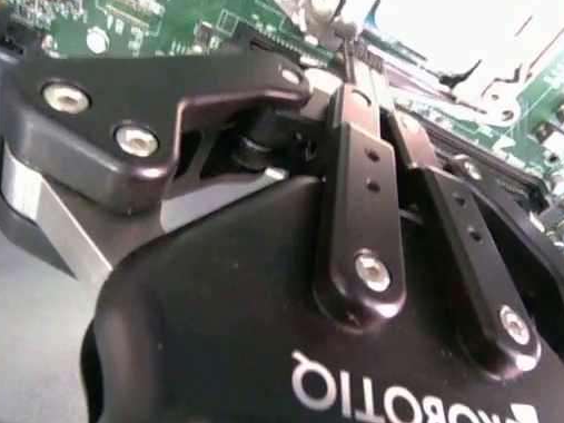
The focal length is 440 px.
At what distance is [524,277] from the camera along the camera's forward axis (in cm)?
11.0

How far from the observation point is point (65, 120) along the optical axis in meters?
0.081

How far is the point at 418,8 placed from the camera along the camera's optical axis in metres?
0.138

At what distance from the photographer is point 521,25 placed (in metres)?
0.139

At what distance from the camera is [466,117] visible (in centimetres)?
16.3

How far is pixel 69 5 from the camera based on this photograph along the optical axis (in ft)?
0.489

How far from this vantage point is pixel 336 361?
2.71 inches

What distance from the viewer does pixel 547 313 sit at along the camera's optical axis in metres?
0.100

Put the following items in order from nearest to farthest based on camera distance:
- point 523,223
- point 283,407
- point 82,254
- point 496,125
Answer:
1. point 283,407
2. point 82,254
3. point 523,223
4. point 496,125

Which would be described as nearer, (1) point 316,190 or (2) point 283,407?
(2) point 283,407

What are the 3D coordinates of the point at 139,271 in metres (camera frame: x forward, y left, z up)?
(0.069, 0.022, -0.009)

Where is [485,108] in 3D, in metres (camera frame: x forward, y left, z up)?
(0.159, -0.075, 0.038)

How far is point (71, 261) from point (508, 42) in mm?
145

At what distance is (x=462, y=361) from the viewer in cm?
7.8

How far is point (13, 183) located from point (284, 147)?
67 mm

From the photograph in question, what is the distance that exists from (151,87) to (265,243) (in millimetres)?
44

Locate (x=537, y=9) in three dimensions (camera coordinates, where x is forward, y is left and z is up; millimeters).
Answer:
(136, -81, 64)

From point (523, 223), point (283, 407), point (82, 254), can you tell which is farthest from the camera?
point (523, 223)

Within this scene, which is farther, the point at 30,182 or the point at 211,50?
the point at 211,50

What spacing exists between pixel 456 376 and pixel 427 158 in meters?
0.067

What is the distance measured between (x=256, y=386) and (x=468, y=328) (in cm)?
4.3

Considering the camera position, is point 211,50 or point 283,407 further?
point 211,50
